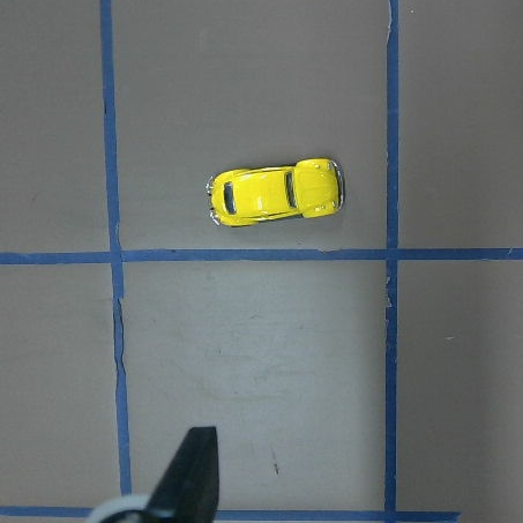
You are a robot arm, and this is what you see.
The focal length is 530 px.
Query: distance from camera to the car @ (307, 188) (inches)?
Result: around 16.9in
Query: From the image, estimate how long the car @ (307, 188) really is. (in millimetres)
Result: around 113mm
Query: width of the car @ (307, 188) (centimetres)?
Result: around 4.1cm
